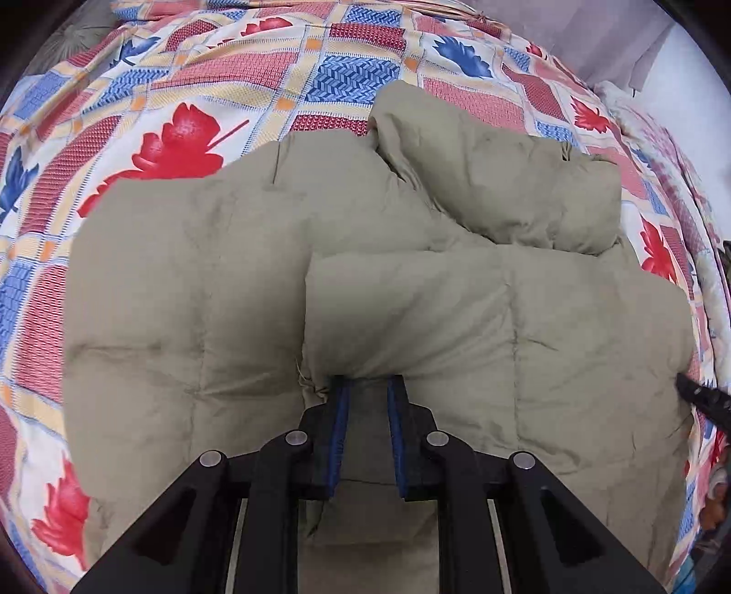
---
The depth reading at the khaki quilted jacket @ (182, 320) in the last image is 102 mm.
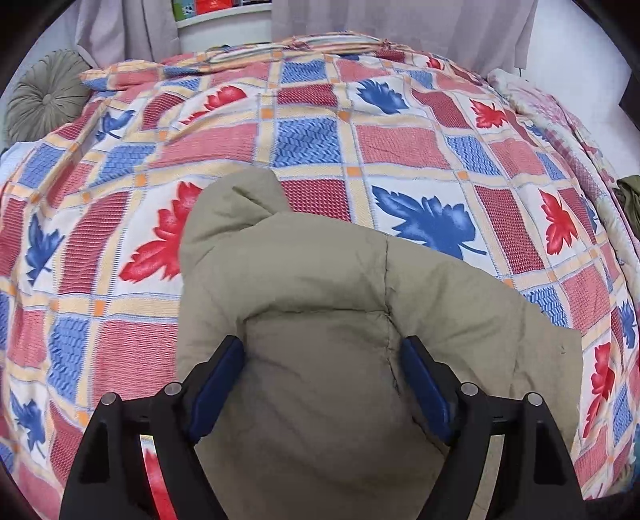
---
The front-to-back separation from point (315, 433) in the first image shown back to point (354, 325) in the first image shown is 26 mm.
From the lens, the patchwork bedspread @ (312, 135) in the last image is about 318 mm away.
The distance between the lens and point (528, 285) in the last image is 240 mm.
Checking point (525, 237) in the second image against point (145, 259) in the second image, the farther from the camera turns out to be point (525, 237) in the second image.
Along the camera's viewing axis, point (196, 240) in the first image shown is 105 mm out.
